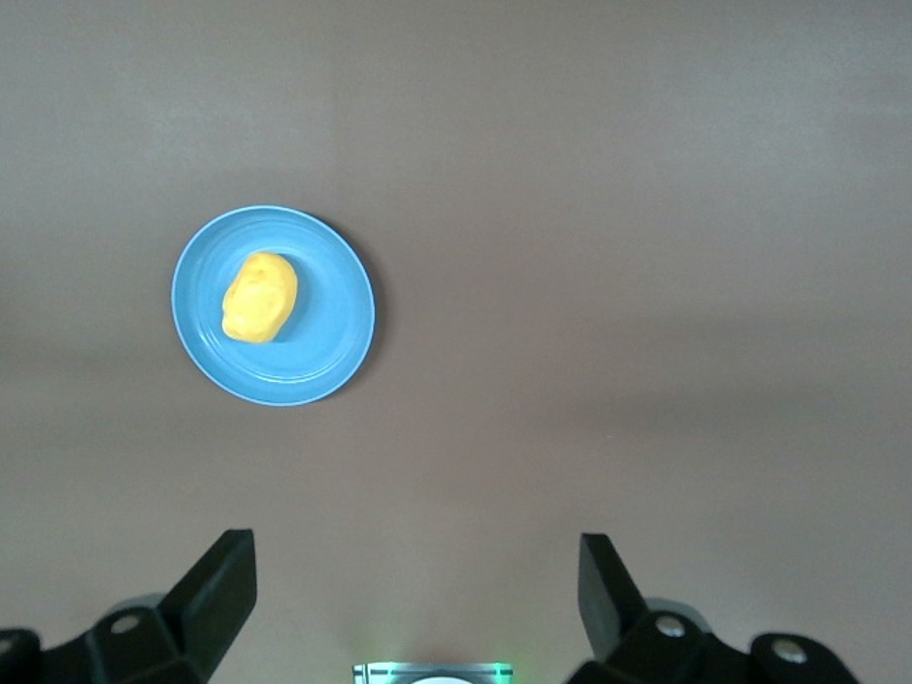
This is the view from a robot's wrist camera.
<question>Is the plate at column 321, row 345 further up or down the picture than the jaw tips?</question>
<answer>The plate at column 321, row 345 is further up in the picture.</answer>
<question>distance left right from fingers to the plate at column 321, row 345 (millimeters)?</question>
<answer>I'd say 125 mm to the left.</answer>
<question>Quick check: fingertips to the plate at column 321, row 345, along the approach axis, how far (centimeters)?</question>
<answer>About 39.9 cm, forward only.</answer>
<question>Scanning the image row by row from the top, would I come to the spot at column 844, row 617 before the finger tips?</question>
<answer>No.</answer>
